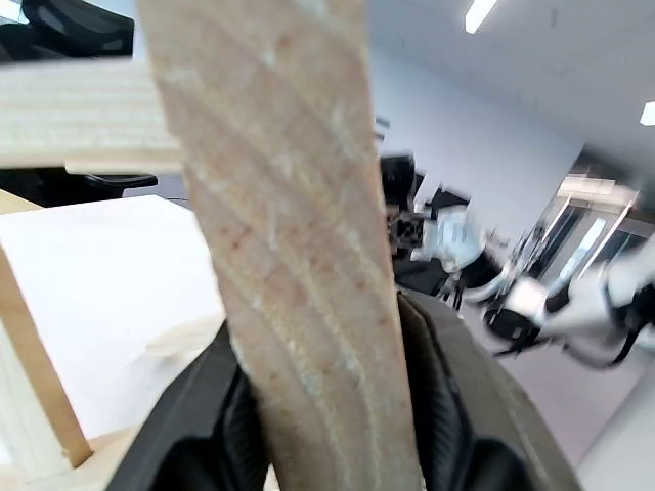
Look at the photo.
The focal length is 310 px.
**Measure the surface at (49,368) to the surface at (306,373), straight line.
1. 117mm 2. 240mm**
1

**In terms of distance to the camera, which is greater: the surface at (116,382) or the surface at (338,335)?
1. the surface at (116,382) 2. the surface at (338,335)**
1

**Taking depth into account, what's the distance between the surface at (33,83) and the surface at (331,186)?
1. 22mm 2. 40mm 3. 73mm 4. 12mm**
3

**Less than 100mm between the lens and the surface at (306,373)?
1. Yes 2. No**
1

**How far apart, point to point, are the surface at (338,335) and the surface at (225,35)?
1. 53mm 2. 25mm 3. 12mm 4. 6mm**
1

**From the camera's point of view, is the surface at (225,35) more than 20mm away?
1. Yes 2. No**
1

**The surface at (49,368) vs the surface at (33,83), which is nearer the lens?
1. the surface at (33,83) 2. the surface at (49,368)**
1

